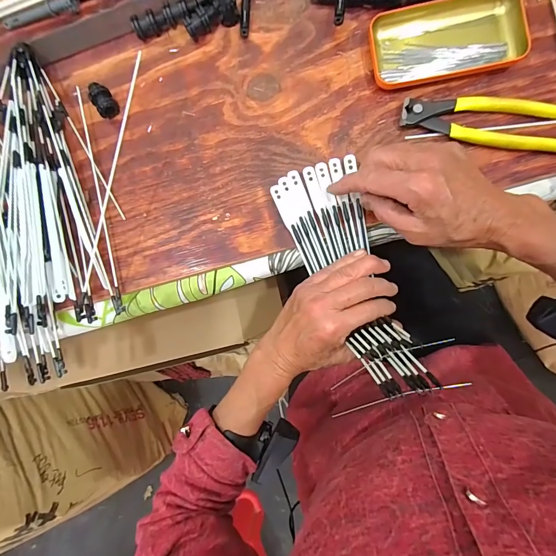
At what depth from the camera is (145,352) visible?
500 millimetres

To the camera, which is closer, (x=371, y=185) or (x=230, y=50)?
(x=371, y=185)

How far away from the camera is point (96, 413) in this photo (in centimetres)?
83.2

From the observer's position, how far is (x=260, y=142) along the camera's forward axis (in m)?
0.374

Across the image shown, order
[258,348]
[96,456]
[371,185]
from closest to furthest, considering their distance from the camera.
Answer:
[371,185]
[258,348]
[96,456]

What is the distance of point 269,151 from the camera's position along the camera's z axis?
0.373 metres

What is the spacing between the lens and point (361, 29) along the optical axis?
0.371m

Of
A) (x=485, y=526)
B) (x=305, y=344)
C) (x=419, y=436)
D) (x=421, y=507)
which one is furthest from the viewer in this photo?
(x=305, y=344)

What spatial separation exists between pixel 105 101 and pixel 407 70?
0.333 meters

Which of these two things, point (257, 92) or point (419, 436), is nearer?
point (419, 436)

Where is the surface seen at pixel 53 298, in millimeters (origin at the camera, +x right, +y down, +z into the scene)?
(-243, 22, 367)

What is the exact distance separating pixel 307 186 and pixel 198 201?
0.401 feet

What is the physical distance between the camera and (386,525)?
20.8 cm

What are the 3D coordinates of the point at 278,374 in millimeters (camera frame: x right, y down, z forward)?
(1, 99, 352)

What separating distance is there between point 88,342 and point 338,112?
18.20 inches

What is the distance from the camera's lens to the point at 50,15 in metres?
0.411

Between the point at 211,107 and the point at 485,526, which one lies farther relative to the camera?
the point at 211,107

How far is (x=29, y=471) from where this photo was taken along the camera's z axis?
602 mm

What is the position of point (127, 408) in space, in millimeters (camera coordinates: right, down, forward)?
(-424, 367, 960)

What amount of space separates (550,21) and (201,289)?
1.506ft

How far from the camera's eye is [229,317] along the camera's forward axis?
1.653 feet

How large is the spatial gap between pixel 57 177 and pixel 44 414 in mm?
559

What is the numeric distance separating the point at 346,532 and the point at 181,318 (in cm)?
35.9
